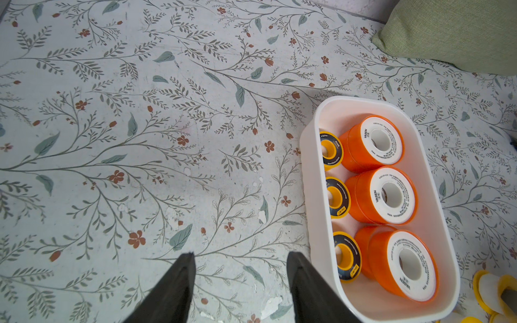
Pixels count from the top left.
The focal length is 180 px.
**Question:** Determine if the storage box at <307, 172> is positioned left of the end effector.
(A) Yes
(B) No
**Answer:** B

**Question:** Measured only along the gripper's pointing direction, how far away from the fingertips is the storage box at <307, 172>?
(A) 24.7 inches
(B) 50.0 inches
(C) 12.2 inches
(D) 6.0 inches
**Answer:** D

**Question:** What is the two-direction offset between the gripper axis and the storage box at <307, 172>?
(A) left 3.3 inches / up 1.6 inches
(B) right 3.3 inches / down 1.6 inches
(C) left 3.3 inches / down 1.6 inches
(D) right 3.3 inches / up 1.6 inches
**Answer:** B

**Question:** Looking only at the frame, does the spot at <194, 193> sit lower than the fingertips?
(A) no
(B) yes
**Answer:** A

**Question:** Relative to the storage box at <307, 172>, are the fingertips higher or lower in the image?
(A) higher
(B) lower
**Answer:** B

